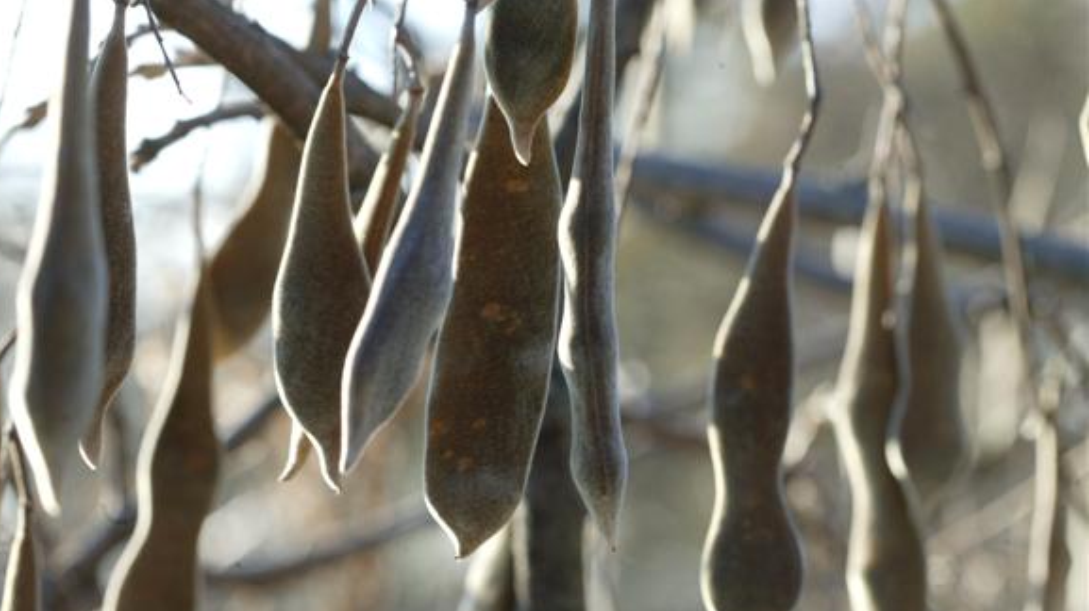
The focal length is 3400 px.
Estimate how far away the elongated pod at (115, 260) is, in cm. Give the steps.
Edges: (118, 4), (97, 465)
Actual size ≈ 12.4 cm
Size in pixels = √((118 − 97)² + (465 − 4)²) = 461 px
Distance = focal length × actual size / size in pixels = 3400 × 12.4 / 461 = 91.5 cm
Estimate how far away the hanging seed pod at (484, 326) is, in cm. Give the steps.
Edges: (545, 116), (470, 554)
Actual size ≈ 12.5 cm
Size in pixels = √((545 − 470)² + (554 − 116)²) = 444 px
Distance = focal length × actual size / size in pixels = 3400 × 12.5 / 444 = 95.7 cm
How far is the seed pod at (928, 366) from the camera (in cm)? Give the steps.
Edges: (924, 197), (922, 498)
Actual size ≈ 10.7 cm
Size in pixels = √((924 − 922)² + (498 − 197)²) = 301 px
Distance = focal length × actual size / size in pixels = 3400 × 10.7 / 301 = 120.9 cm
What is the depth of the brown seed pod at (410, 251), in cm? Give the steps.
Edges: (471, 87), (340, 472)
Actual size ≈ 10.4 cm
Size in pixels = √((471 − 340)² + (472 − 87)²) = 407 px
Distance = focal length × actual size / size in pixels = 3400 × 10.4 / 407 = 86.9 cm
